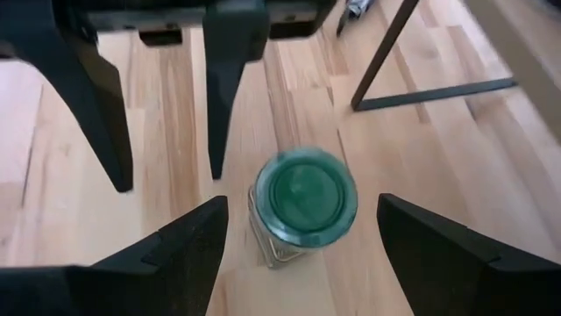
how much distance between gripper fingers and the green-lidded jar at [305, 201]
0.5 inches
